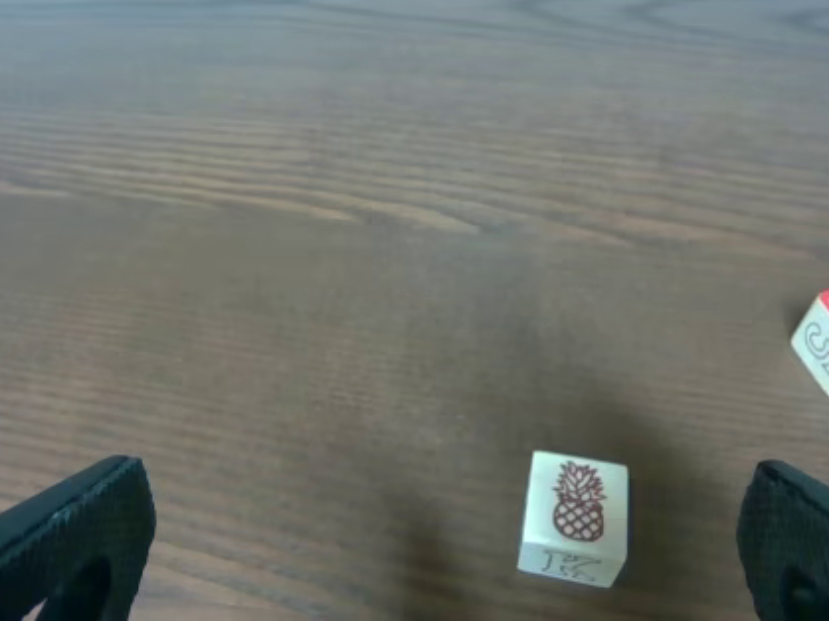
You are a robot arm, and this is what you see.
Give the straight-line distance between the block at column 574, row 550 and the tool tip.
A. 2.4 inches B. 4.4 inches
B.
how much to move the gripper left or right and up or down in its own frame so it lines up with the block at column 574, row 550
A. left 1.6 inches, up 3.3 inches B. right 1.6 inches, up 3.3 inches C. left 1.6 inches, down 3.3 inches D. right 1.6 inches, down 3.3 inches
D.
